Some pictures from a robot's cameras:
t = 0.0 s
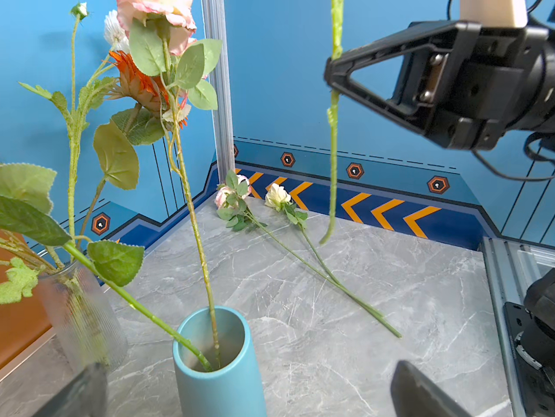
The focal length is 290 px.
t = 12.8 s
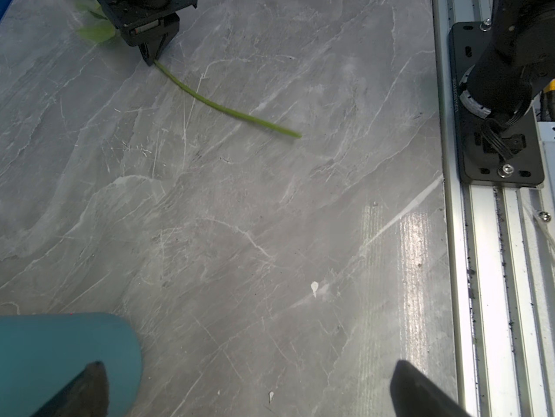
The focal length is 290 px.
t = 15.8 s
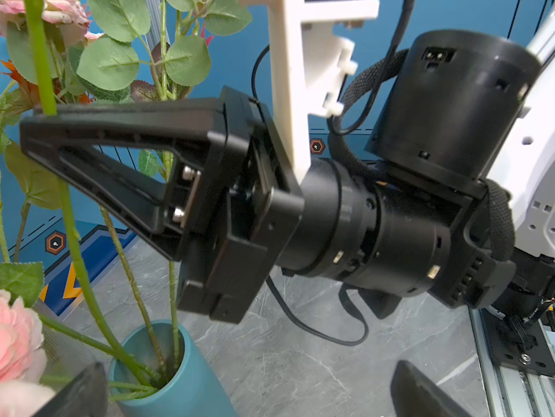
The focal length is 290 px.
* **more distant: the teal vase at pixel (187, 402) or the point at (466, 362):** The point at (466, 362)
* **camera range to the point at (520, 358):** 436 mm
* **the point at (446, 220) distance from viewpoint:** 170 mm
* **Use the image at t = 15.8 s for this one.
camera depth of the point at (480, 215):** 178 mm
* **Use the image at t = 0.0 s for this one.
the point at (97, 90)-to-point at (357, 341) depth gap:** 130 mm
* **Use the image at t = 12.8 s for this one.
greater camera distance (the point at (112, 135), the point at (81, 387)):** The point at (112, 135)
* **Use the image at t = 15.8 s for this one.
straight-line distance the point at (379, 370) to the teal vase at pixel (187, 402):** 306 mm
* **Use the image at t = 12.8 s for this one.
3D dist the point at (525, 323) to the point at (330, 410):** 185 mm
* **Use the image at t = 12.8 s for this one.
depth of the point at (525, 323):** 278 mm
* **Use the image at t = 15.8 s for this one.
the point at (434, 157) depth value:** 144 mm
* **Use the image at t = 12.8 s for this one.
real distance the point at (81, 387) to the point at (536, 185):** 392 mm
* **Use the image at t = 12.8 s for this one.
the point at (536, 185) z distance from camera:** 312 mm
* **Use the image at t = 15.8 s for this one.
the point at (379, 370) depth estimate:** 439 mm
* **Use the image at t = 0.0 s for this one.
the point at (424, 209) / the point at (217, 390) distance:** 711 mm
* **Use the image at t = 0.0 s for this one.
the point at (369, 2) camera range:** 644 mm
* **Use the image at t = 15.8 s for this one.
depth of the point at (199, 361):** 262 mm
